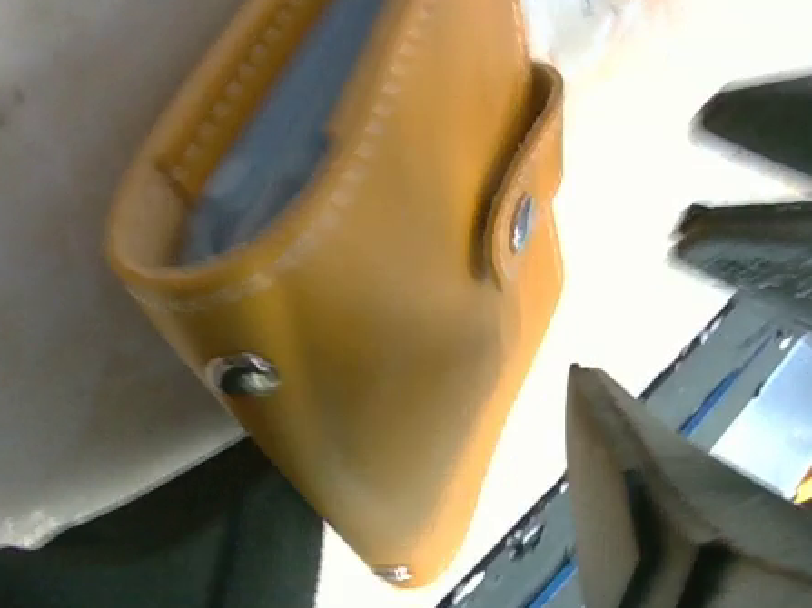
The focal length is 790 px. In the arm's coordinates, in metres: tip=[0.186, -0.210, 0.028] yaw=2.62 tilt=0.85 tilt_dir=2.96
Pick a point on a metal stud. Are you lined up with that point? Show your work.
Metal stud: at (244, 374)
Where the gripper would land, going straight down: (458, 386)
Error right in the image: about -0.052 m
Error up in the image: about 0.048 m
Image right, in the arm's axes = (cos(yaw), sin(yaw)) = (cos(2.62), sin(2.62)) = (-0.867, 0.498)
Image up, in the arm's axes = (-sin(yaw), cos(yaw)) = (-0.498, -0.867)
Move = error right * image right + error up * image up = -0.052 * (-0.867, 0.498) + 0.048 * (-0.498, -0.867) = (0.021, -0.068) m
Goal = tip + move = (0.186, -0.210) + (0.021, -0.068) = (0.207, -0.278) m
Distance to move = sqrt(0.021^2 + (-0.068)^2) = 0.071 m
Lined up (within 0.02 m)? 0.071 >= 0.02, so no
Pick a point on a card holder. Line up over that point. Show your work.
Card holder: at (335, 256)
Where the gripper would land, going straight down: (458, 386)
Error right in the image: about -0.040 m
Error up in the image: about 0.057 m
Image right, in the arm's axes = (cos(yaw), sin(yaw)) = (cos(2.62), sin(2.62)) = (-0.867, 0.498)
Image up, in the arm's axes = (-sin(yaw), cos(yaw)) = (-0.498, -0.867)
Move = error right * image right + error up * image up = -0.040 * (-0.867, 0.498) + 0.057 * (-0.498, -0.867) = (0.006, -0.069) m
Goal = tip + move = (0.186, -0.210) + (0.006, -0.069) = (0.192, -0.279) m
Distance to move = sqrt(0.006^2 + (-0.069)^2) = 0.069 m
Already lined up (within 0.02 m)? 0.069 >= 0.02, so no
